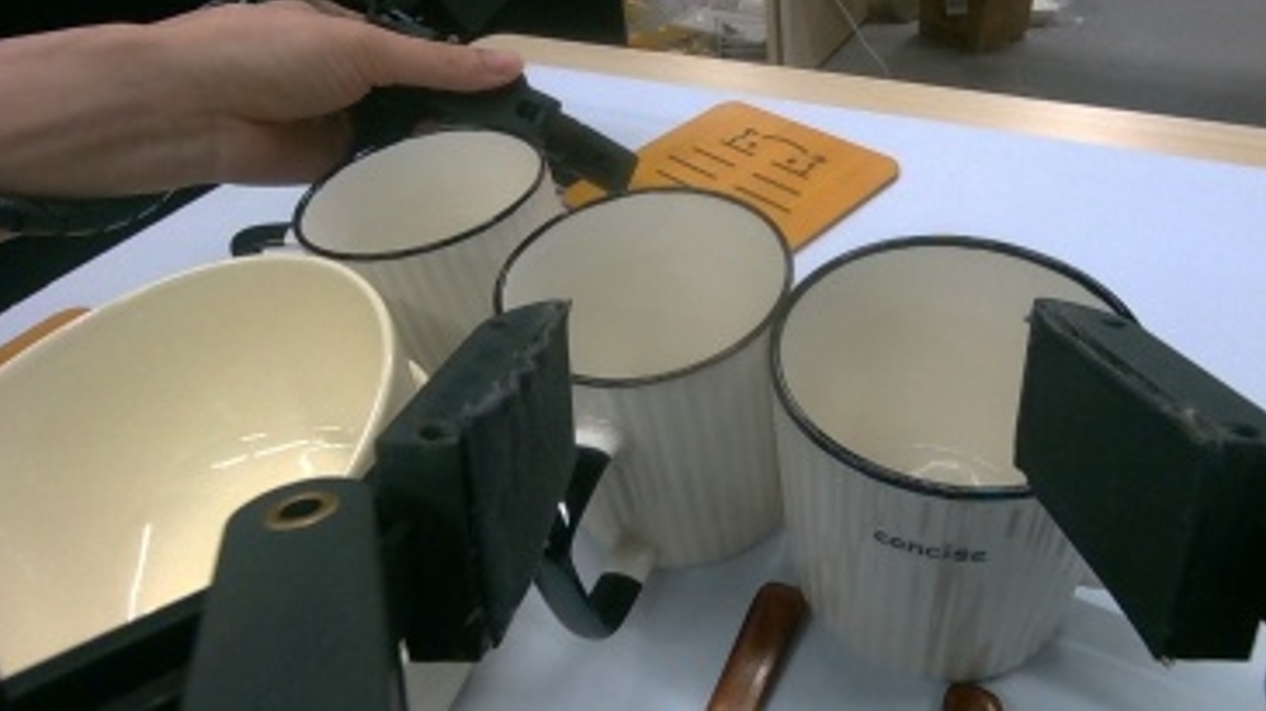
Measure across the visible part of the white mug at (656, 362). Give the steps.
Real size ≈ 11.9 cm
Opposite edges: (631, 196), (687, 563)
Size in pixels = √((687 − 631)² + (563 − 196)²) = 371 px
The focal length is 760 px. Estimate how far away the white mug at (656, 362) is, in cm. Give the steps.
Distance from the camera = focal length × real size ÷ size in pixels = 760 × 11.9 ÷ 371 = 24.4 cm
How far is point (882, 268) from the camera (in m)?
0.215
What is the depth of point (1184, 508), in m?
0.067
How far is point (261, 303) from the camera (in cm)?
21.0
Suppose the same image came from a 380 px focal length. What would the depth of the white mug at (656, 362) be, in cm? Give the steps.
Distance from the camera = focal length × real size ÷ size in pixels = 380 × 11.9 ÷ 371 = 12.2 cm
